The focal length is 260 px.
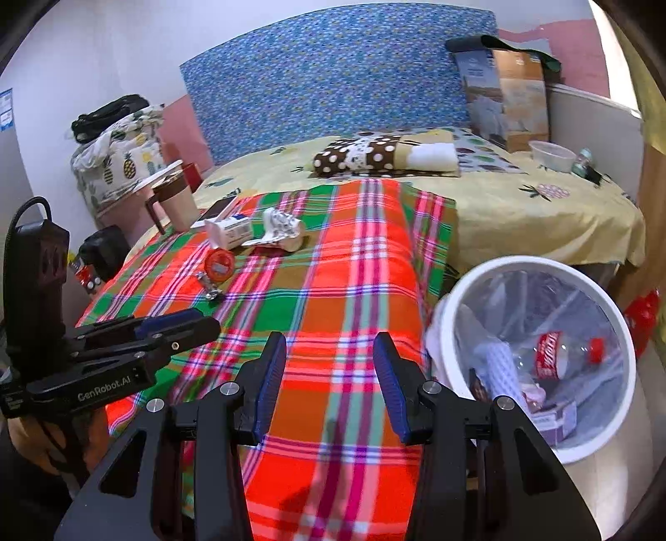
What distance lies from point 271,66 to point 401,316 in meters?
1.522

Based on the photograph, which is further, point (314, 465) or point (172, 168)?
point (172, 168)

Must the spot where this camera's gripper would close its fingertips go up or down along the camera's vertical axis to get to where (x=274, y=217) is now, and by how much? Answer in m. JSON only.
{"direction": "up", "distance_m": 0.124}

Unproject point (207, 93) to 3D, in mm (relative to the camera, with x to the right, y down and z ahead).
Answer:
(-734, -1141, 1172)

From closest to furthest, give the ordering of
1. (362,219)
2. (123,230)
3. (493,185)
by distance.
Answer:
(362,219), (493,185), (123,230)

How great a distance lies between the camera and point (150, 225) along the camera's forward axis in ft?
3.453

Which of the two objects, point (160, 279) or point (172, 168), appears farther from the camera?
point (172, 168)

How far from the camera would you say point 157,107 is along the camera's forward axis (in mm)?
913

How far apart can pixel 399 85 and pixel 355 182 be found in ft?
3.492

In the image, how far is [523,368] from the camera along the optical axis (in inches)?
10.65

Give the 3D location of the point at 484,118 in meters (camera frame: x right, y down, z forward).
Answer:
(0.787, -0.782, 0.911)

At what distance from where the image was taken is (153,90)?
3.430 ft

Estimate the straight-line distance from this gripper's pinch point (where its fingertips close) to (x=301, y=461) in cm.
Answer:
9.5

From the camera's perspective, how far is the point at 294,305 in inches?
10.57

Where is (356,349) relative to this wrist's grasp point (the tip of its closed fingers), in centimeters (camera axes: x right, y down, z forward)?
(2.5, 2.6, 8.2)

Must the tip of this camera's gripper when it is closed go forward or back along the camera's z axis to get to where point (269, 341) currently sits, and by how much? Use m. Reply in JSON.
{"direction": "back", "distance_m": 0.020}

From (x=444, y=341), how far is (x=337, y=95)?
1421 mm

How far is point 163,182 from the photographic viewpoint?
18.12 inches

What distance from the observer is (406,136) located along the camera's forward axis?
0.746m

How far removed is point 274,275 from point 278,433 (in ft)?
0.644

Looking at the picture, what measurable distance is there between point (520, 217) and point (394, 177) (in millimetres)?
383

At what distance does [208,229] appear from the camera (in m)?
0.376

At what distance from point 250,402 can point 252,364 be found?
0.82 inches

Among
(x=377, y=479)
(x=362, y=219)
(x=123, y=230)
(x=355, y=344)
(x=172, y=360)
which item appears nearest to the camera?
(x=377, y=479)

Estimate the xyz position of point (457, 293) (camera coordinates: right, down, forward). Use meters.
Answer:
(0.131, 0.017, 0.232)

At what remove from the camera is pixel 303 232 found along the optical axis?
1.144 ft

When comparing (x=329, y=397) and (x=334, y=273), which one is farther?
(x=334, y=273)
